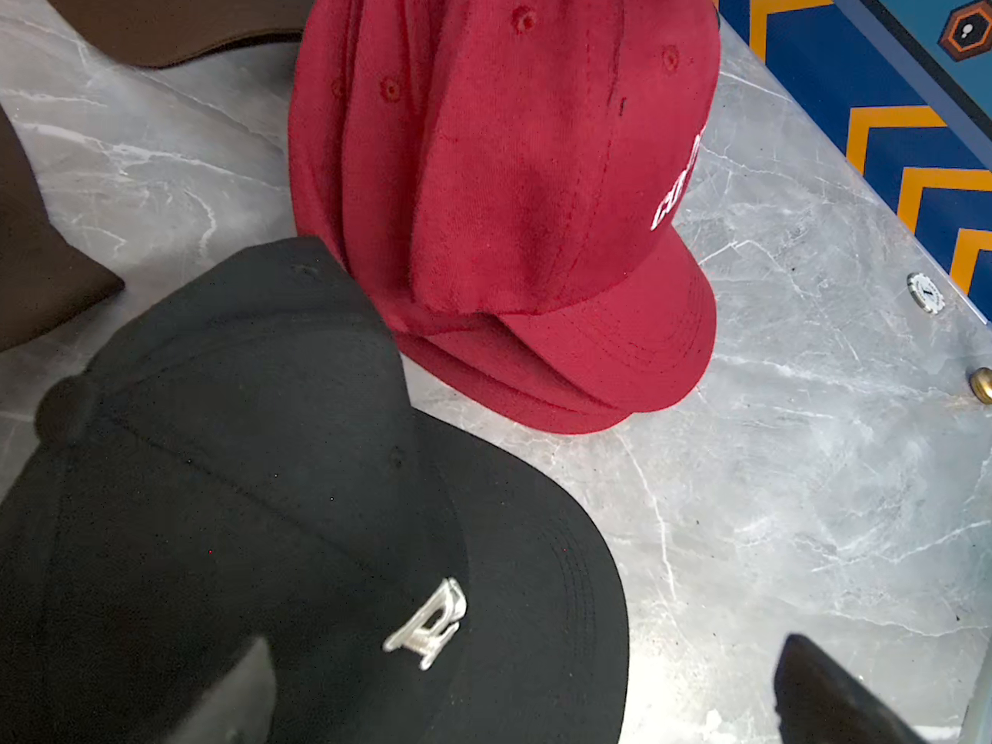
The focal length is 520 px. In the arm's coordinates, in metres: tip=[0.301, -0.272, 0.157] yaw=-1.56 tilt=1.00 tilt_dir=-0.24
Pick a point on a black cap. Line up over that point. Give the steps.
Black cap: at (248, 518)
Going straight down, the gripper lands at: (431, 662)
Error right in the picture ≈ -0.057 m
Error up in the picture ≈ 0.030 m
Picture right, in the arm's axes = (cos(yaw), sin(yaw)) = (cos(-1.56), sin(-1.56)) = (0.011, -1.000)
Picture up, in the arm's axes = (-sin(yaw), cos(yaw)) = (1.000, 0.011)
Move = error right · picture right + error up · picture up = -0.057 · (0.011, -1.000) + 0.030 · (1.000, 0.011) = (0.029, 0.057) m
New position = tip + move = (0.301, -0.272) + (0.029, 0.057) = (0.330, -0.215) m
Length of the move = √(0.029² + 0.057²) = 0.064 m
Lined up before moving (within 0.02 m)? 0.064 ≥ 0.02, so no
